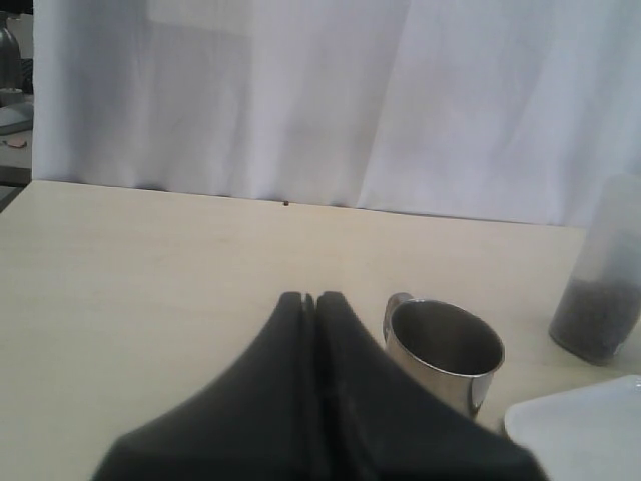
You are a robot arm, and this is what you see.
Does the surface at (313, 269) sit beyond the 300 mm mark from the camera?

yes

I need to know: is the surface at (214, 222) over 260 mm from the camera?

yes

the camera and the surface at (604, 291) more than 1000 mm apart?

no

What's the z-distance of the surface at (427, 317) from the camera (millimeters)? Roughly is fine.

385 mm

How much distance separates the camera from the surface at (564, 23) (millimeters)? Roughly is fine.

637 mm

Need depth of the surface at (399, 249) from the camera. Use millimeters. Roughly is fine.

638 mm

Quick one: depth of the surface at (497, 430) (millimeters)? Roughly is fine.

385 mm

